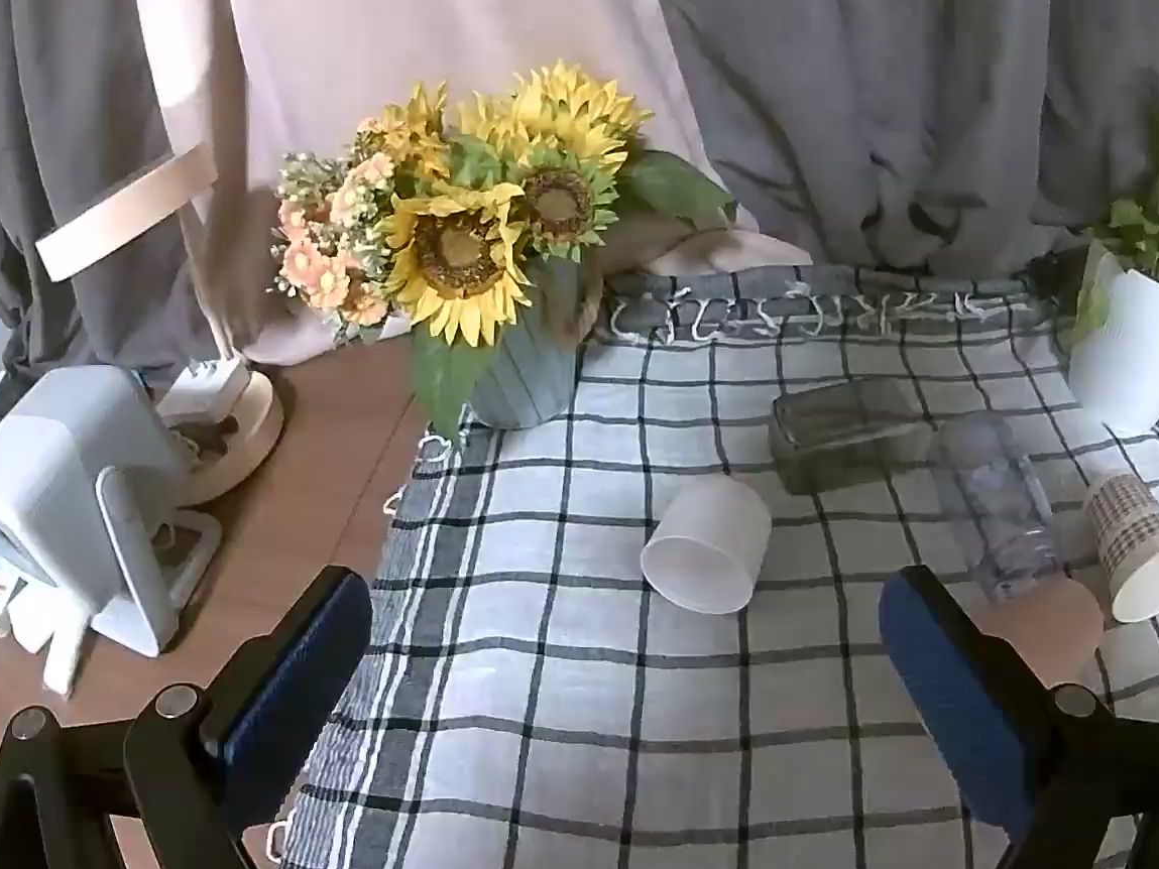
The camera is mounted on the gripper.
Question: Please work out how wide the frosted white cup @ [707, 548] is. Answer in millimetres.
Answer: 63 millimetres

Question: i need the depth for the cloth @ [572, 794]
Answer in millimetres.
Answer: 279 millimetres

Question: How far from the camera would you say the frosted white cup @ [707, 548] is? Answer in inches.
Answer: 13.0 inches

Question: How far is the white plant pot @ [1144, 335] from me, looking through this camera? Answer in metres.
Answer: 0.364 metres

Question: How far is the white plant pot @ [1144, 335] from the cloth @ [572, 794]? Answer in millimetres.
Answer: 520 millimetres

